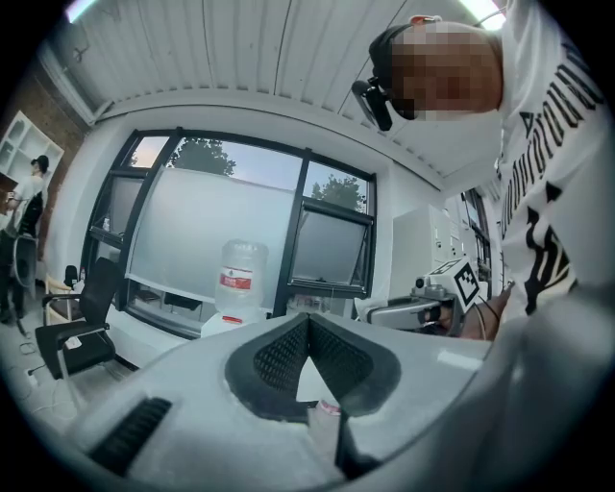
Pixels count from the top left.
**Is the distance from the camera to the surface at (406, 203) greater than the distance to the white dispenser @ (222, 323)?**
Yes.

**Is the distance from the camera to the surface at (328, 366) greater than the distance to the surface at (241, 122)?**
No.

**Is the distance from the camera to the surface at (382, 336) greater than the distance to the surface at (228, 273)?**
No.

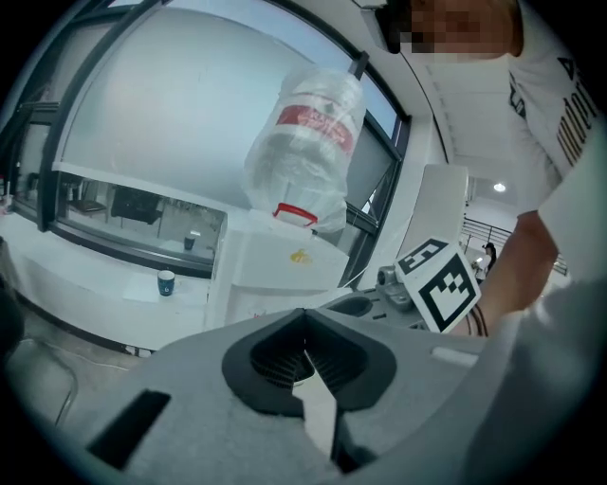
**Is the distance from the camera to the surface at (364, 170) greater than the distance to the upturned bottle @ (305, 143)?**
Yes.

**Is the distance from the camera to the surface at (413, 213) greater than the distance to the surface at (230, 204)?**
Yes.

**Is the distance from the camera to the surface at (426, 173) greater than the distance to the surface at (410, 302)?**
Yes.

